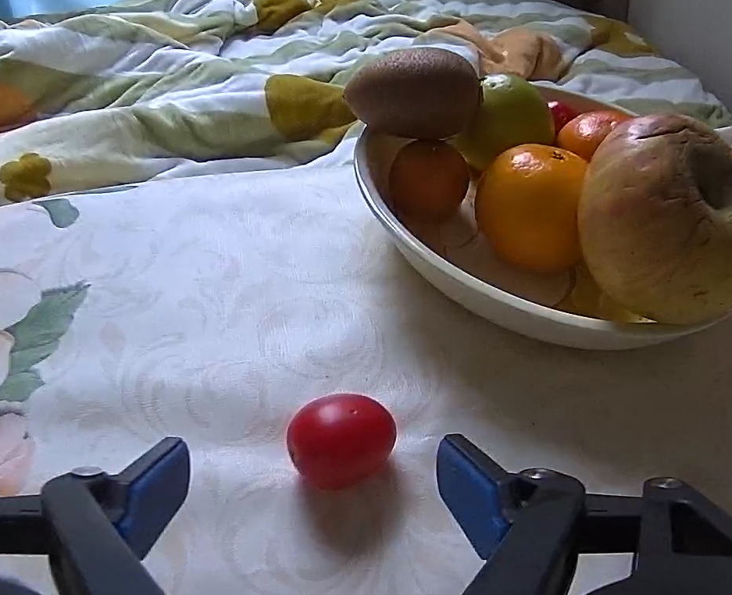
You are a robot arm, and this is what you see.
**Question:** Find which of the spot at [124, 233] and the spot at [274, 347] lies farther from the camera.
**Answer:** the spot at [124, 233]

**Question:** Which sits further from the lens, the spot at [333, 337] or the spot at [689, 94]?
**Answer:** the spot at [689, 94]

**Question:** Is the spot at [713, 154] or the spot at [523, 174] the nearer one?
**Answer:** the spot at [713, 154]

**Question:** How far apart are the spot at [274, 347] and the spot at [280, 388] in real space, point to point (metres)?
**Answer:** 0.019 meters

